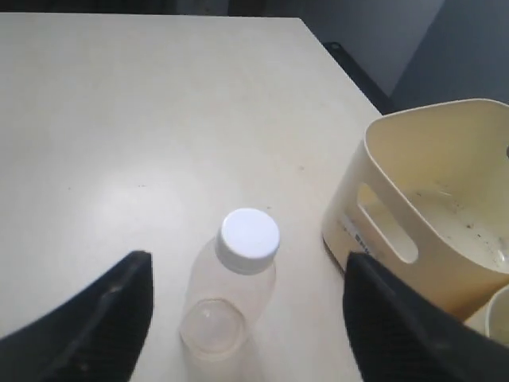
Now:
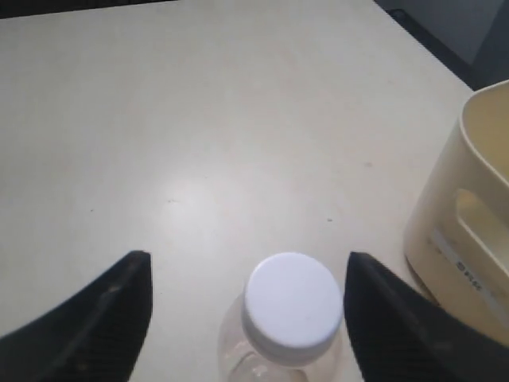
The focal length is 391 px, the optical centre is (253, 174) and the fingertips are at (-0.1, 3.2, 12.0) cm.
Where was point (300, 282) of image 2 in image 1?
[254, 224]
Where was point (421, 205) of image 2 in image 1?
[335, 196]
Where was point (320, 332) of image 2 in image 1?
[265, 250]
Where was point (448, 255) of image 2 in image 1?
[350, 231]
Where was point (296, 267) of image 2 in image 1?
[252, 216]
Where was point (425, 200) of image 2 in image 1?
[338, 192]
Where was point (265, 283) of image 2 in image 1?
[234, 225]
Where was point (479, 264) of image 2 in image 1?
[369, 235]
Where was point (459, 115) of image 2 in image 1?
[363, 133]
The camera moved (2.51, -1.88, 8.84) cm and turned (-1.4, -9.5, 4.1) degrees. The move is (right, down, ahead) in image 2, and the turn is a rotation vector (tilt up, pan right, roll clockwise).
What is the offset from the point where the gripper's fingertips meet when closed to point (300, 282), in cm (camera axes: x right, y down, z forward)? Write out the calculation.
Match in image 1: (254, 224)
Lens distortion: small
Without the rotation = (254, 224) rotated by (1.4, 9.5, -4.1) degrees = (323, 212)
Shift in y = 212 - 282 = -70 px
Pixels from centre = 212 - 174 = 38 px
Depth = (focal length × move down - pixels from centre × move ahead) / shift = (391 × (-1.88) - 38 × 8.84) / (-70) = (-735.08 - 335.92) / (-70) = -1071 / (-70) = 15.3 cm
Right of the camera = (x - centre x) × depth / focal length = (300 - 253) × 15.3 / 391 = 1.8 cm
Down from the camera = (y - centre y) × depth / focal length = (282 - 174) × 15.3 / 391 = 4.2 cm
From the fingertips = (right, down, depth) - fingertips = (1.8, 4.2, 15.3) - (-0.1, 3.2, 12.0) = (1.9, 1.0, 3.3) cm
Between the fingers? no
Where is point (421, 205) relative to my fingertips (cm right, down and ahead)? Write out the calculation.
Match in image 1: (335, 196)
Lens distortion: small
Without the rotation = (335, 196) rotated by (1.4, 9.5, -4.1) degrees = (407, 179)
Shift in y = 179 - 205 = -26 px
Pixels from centre = 179 - 174 = 5 px
Depth = (focal length × move down - pixels from centre × move ahead) / shift = (391 × (-1.88) - 5 × 8.84) / (-26) = (-735.08 - 44.2) / (-26) = -779.28 / (-26) = 30.0 cm
Right of the camera = (x - centre x) × depth / focal length = (421 - 253) × 30.0 / 391 = 12.9 cm
Down from the camera = (y - centre y) × depth / focal length = (205 - 174) × 30.0 / 391 = 2.4 cm
From the fingertips = (right, down, depth) - fingertips = (12.9, 2.4, 30.0) - (-0.1, 3.2, 12.0) = (13.0, -0.8, 18.0) cm
Between the fingers? no
